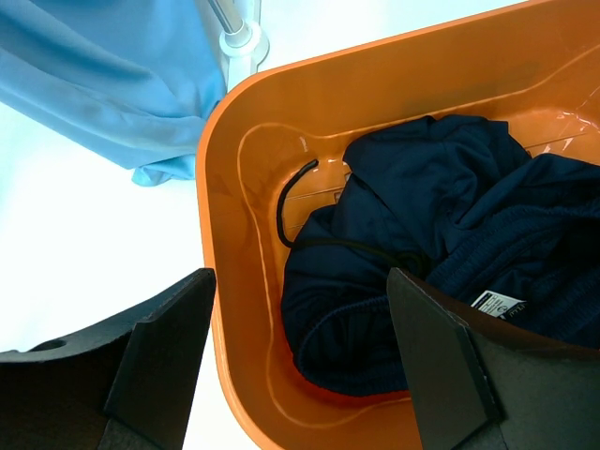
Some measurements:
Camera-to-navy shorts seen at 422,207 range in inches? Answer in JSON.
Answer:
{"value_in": 12.3}
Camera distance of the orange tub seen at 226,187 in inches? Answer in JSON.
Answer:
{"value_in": 11.4}
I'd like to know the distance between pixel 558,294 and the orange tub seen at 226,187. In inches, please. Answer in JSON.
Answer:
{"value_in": 10.3}
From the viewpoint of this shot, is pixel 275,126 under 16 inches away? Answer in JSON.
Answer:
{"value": true}
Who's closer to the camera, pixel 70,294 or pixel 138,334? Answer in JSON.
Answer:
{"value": "pixel 138,334"}
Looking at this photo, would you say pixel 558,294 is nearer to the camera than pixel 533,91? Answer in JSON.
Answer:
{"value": true}
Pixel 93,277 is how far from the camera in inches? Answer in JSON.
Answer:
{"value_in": 17.5}
